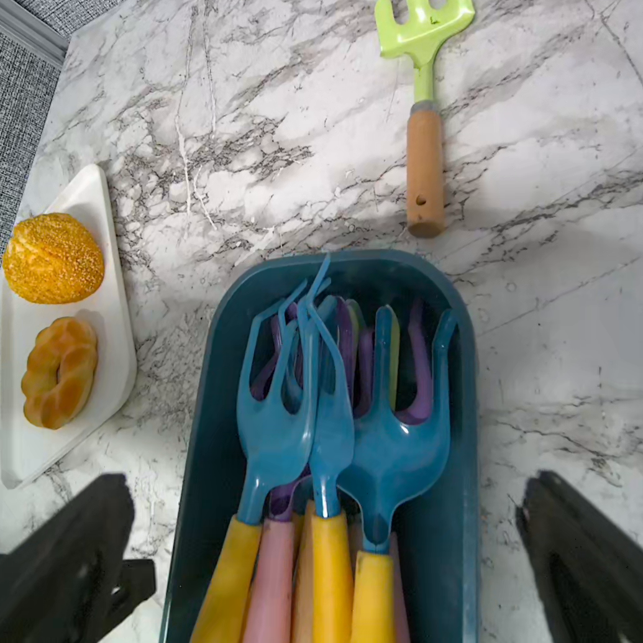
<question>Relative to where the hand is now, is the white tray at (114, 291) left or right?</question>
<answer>The answer is left.</answer>
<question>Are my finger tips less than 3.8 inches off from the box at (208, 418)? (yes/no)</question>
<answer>no</answer>
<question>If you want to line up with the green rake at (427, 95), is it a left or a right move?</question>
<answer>Right!</answer>
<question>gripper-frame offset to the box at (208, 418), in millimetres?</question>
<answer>You'd move 75 millimetres left, 107 millimetres down and 129 millimetres forward.</answer>
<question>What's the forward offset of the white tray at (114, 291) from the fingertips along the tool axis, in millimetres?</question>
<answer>Something like 327 millimetres.</answer>
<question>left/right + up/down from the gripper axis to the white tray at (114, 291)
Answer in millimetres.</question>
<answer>Move 232 millimetres left and 138 millimetres down.</answer>
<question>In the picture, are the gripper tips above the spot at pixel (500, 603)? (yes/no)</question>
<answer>Yes.</answer>
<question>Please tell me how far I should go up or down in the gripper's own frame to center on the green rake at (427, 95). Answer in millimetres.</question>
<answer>Move 56 millimetres up.</answer>
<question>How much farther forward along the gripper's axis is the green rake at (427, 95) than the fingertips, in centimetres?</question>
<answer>Still 25.0 centimetres.</answer>
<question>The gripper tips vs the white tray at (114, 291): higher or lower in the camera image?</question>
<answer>In the camera image, the gripper tips appear lower than the white tray at (114, 291).</answer>
